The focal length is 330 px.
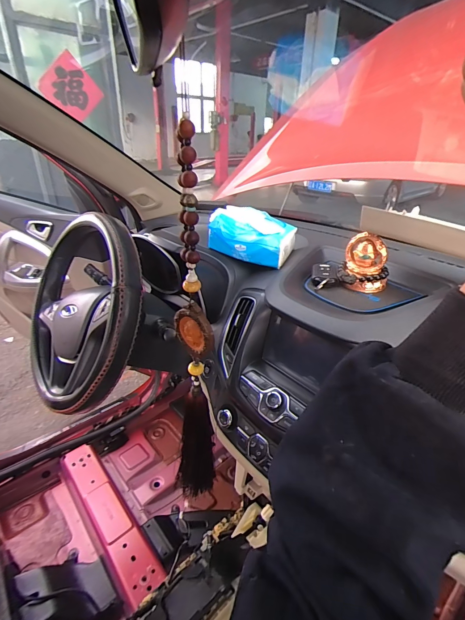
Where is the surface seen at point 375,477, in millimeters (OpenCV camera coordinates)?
(81, 94, 185)

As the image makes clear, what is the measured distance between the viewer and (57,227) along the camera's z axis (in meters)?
1.19

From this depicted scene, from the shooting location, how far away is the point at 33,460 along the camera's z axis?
1096mm

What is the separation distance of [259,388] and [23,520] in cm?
100.7

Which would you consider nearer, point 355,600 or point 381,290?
point 355,600

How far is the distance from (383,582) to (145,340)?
1.747 feet

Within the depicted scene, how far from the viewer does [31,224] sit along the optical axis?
4.016 ft

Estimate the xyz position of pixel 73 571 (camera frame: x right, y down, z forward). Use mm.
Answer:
(-401, 658, 822)

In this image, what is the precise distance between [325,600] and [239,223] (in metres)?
0.56

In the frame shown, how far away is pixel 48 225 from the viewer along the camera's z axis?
1187 mm

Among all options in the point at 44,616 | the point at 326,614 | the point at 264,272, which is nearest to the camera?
the point at 326,614

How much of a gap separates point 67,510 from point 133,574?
14.59 inches

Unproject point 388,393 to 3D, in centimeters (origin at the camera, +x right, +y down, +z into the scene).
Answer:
(8.6, 4.6, 17.9)

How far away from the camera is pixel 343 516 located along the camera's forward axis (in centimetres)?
19.0

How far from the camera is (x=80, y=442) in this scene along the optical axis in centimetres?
113.6

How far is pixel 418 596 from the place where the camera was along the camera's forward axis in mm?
179

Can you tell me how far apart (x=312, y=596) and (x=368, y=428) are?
0.10 meters

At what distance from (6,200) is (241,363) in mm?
1202

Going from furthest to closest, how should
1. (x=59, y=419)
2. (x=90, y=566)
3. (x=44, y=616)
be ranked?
(x=59, y=419) → (x=90, y=566) → (x=44, y=616)

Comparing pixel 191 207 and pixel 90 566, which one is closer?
pixel 191 207

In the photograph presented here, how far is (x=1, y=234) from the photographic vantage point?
132.9 cm

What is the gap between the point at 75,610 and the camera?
2.541ft
